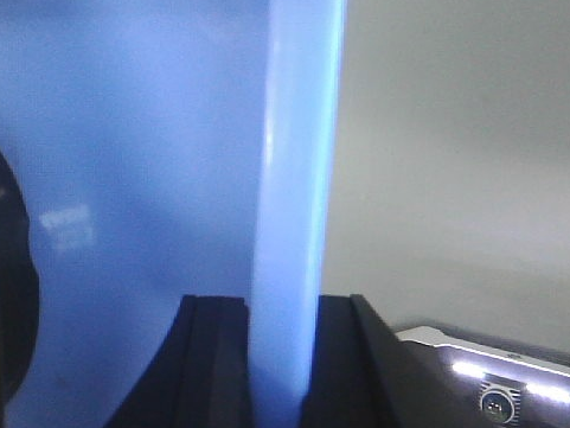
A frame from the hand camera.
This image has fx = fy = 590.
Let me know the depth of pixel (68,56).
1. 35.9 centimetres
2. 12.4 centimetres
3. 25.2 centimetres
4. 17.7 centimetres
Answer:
4
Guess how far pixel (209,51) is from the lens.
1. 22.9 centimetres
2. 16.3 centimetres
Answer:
2
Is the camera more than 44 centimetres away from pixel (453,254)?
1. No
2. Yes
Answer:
2
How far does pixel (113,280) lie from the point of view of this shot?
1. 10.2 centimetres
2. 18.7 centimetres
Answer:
2
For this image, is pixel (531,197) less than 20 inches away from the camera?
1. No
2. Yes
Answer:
1
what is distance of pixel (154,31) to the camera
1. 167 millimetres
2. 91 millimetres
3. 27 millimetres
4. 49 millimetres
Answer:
1
